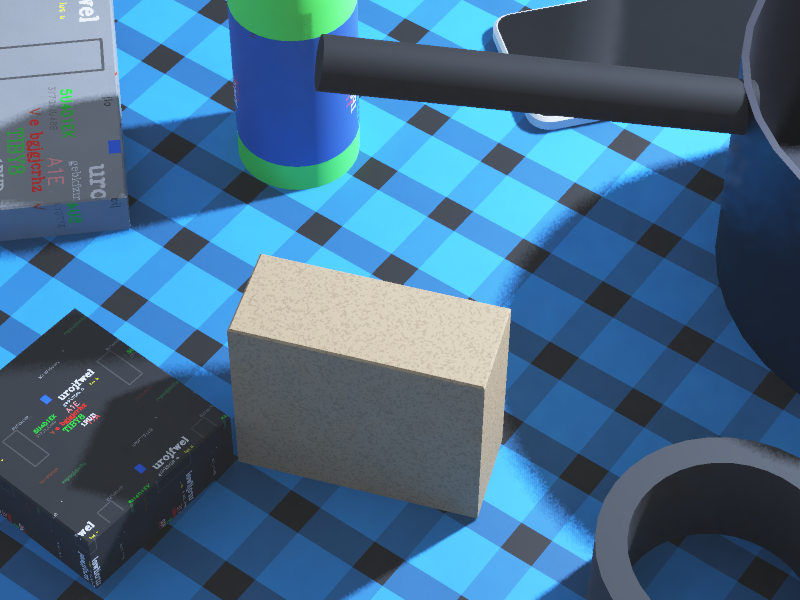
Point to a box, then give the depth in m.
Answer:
(100, 446), 0.837 m

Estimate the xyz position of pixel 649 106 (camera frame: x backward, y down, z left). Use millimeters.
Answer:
(-838, -75, -96)

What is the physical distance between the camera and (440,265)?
3.078 ft

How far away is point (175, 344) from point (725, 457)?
0.239 metres

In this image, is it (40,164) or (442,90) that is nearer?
(442,90)

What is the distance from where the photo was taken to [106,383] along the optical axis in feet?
2.812

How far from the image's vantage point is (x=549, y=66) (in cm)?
83.2

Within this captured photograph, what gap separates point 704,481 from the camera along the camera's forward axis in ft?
2.699

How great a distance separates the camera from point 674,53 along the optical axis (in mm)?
1011

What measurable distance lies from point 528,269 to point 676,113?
124 mm

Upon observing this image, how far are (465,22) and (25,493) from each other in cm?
34.2

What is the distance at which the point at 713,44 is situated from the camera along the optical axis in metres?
1.015

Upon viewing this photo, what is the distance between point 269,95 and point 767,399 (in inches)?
9.63

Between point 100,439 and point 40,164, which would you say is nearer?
point 100,439

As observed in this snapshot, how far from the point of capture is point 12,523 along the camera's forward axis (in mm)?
851

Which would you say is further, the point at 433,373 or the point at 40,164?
the point at 40,164

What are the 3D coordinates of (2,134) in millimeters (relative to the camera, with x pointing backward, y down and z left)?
(-957, -73, 175)

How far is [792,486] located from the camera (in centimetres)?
80.9
